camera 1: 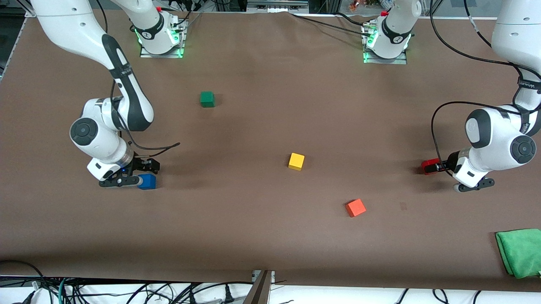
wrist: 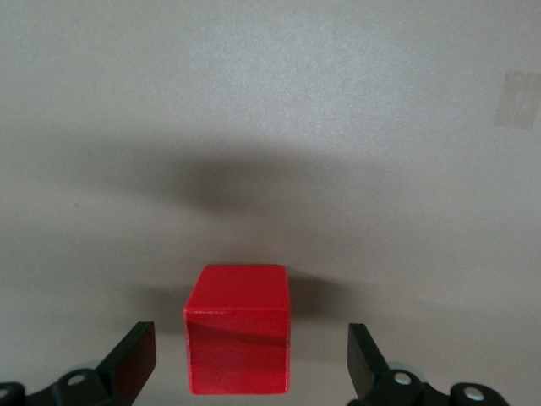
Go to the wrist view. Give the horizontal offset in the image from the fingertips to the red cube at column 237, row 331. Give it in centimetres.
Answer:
In the left-right direction, the red cube at column 237, row 331 is displaced from the claw by 0.5 cm to the left.
